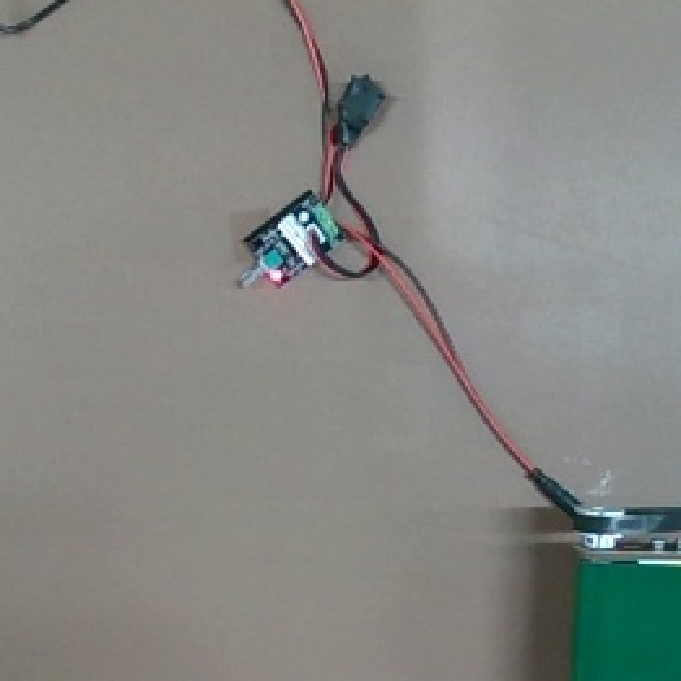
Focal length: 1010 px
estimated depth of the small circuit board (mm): 588
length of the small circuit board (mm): 65
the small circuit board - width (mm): 36
